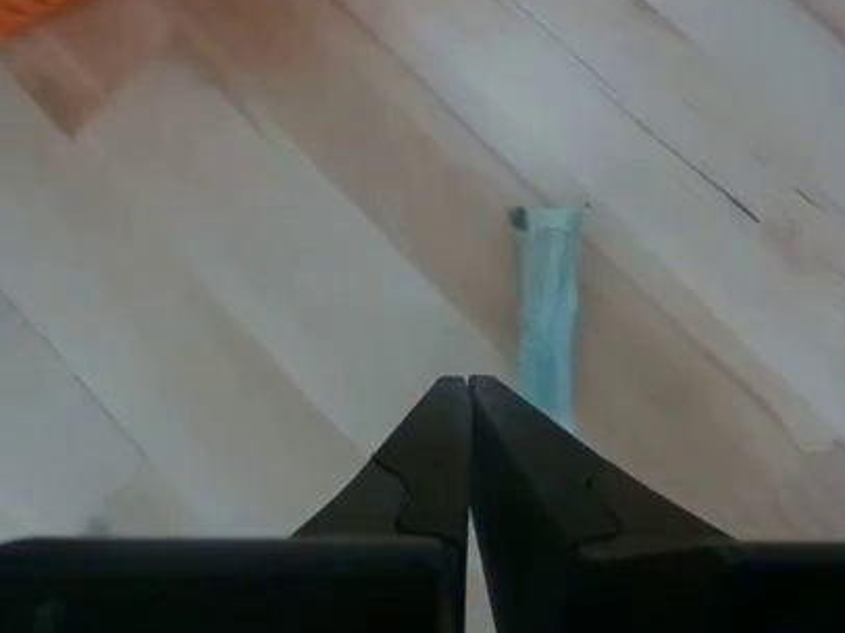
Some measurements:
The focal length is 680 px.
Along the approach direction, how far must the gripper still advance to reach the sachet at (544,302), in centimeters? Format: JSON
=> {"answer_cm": 6.1}
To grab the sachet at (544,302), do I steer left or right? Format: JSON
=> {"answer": "right"}
